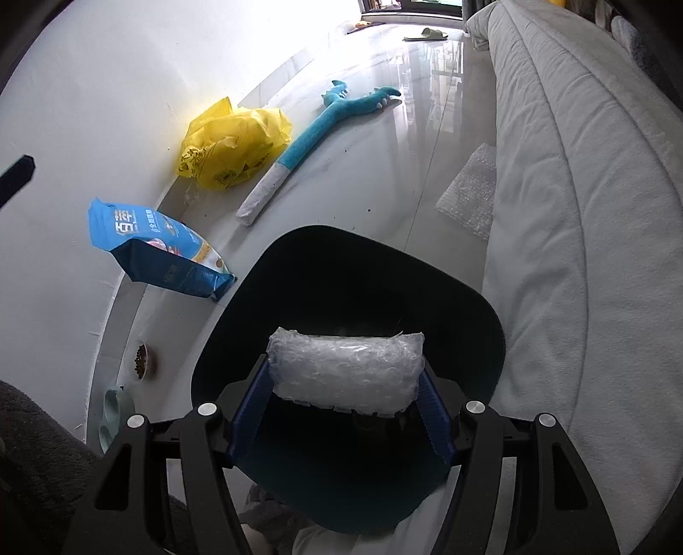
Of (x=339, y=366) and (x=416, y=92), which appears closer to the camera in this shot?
(x=339, y=366)

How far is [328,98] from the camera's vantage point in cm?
70.2

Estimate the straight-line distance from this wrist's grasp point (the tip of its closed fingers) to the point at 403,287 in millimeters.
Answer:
111

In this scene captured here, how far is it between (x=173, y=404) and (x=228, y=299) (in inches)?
12.47

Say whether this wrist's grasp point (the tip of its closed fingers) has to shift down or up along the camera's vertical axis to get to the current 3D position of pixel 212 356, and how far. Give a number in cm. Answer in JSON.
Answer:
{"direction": "down", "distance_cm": 2.7}

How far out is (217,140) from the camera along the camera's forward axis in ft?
1.915

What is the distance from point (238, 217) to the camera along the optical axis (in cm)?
59.3

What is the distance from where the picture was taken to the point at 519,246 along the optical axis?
15.8cm

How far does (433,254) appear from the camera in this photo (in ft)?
1.609

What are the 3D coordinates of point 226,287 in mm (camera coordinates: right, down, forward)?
(-273, 1, 578)

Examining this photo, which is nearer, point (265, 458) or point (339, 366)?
point (339, 366)

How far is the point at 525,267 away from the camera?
0.460ft

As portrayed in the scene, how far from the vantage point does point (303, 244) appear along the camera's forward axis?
0.235 meters

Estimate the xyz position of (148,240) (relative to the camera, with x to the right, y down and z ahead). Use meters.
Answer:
(-0.343, -0.084, 0.366)

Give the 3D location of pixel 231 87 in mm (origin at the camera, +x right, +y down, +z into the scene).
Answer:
(-402, -726, 681)

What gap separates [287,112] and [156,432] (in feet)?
3.297

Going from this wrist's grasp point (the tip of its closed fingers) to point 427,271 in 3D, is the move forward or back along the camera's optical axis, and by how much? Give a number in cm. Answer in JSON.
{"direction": "forward", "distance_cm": 6.1}

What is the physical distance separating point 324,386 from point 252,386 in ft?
0.104

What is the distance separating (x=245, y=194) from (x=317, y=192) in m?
0.221

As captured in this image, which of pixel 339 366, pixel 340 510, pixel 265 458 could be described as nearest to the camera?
pixel 339 366

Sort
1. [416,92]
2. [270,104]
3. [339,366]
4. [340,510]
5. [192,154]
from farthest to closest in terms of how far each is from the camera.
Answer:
[270,104], [416,92], [192,154], [340,510], [339,366]

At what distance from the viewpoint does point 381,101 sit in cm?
65.4

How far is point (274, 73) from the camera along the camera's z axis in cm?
81.2

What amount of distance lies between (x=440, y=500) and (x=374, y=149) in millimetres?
708

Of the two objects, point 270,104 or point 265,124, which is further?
point 270,104

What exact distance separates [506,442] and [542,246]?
117 mm

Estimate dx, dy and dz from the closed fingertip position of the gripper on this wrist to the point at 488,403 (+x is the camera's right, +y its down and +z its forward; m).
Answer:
(0.099, 0.042, 0.016)
